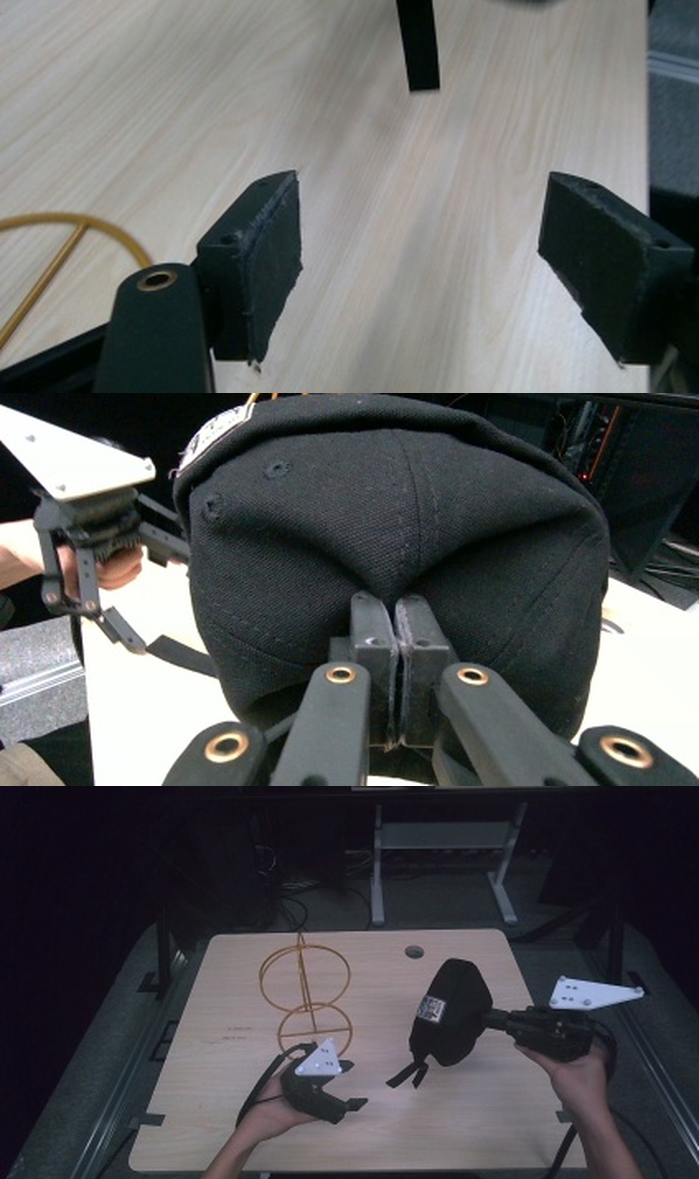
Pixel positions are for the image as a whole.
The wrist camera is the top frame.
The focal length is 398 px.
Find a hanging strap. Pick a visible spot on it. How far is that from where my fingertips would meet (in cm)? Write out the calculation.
Where the fingertips would meet: at (420, 200), depth ≈ 11.4 cm
Hanging strap: at (418, 37), depth ≈ 20.3 cm
Ahead = object depth - fingertip depth = 20.3 - 11.4 = 8.9 cm
Right of the fingertips ≈ 0.7 cm
Down from the fingertips ≈ -7.7 cm
Total distance = sqrt(ahead^2 + right^2 + down^2) = sqrt(8.9^2 + 0.7^2 + (-7.7)^2) = 11.8 cm
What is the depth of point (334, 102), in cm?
26.0
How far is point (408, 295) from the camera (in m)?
0.192
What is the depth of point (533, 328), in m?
0.184
